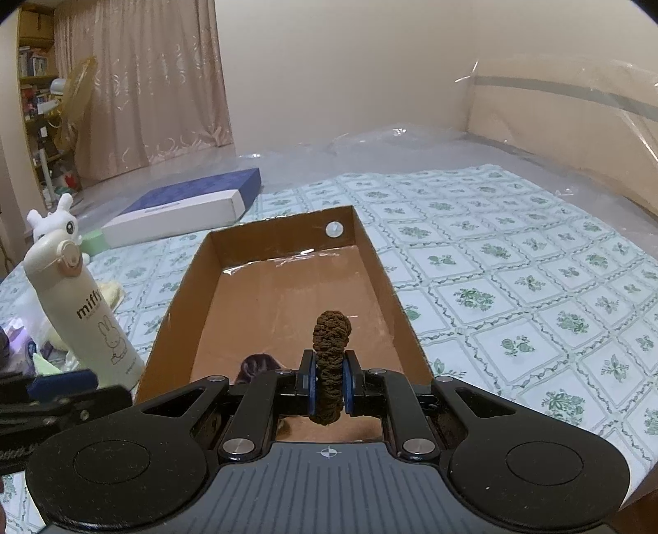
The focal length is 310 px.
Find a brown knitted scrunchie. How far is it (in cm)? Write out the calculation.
Location: (332, 341)
Opposite edges: (322, 425), (334, 310)
Apparent span = √((334 − 322)² + (425 − 310)²) = 116 px
Physical span ≈ 4.9 cm
Distance = focal length × physical span / apparent span = 310 × 4.9 / 116 = 13.1 cm
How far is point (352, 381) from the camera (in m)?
0.10
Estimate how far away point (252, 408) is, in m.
0.07
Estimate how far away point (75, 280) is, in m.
0.21
